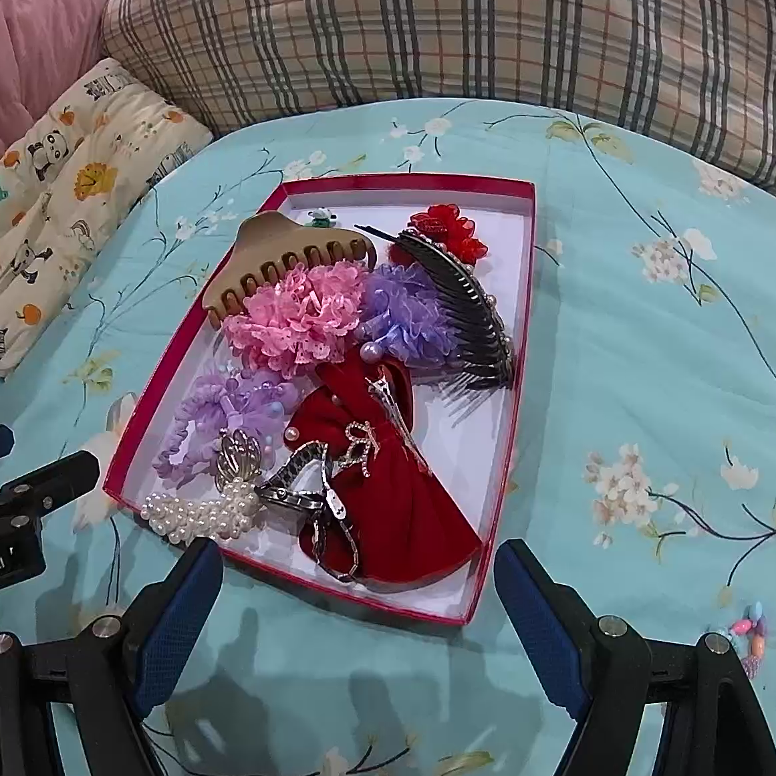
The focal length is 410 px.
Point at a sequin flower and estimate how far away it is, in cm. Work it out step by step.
Position in the image: (297, 321)
Opposite edges: (231, 344), (362, 299)
Size in pixels = √((362 − 231)² + (344 − 299)²) = 139 px
Actual size ≈ 7.6 cm
Depth = focal length × actual size / size in pixels = 410 × 7.6 / 139 = 22.4 cm
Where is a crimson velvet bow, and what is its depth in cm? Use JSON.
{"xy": [412, 533], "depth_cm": 16.9}
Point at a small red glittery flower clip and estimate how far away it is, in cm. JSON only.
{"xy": [441, 222], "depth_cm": 23.9}
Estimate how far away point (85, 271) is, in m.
0.400
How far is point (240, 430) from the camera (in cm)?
20.9
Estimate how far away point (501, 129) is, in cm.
27.0
